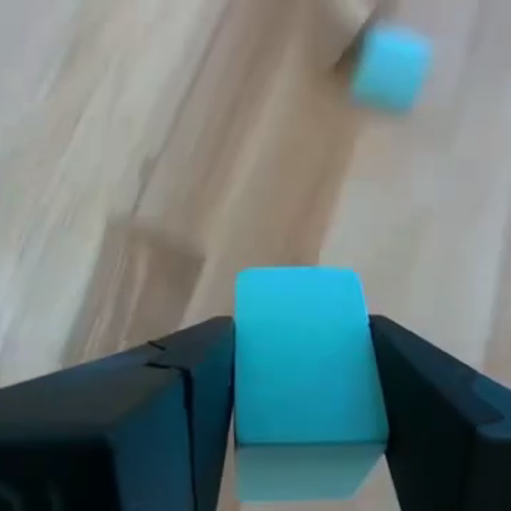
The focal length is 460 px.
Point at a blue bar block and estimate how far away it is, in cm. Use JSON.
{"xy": [395, 58], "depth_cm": 20.3}
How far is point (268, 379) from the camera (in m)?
0.093
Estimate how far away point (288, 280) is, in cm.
10.7
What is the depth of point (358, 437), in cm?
8.6
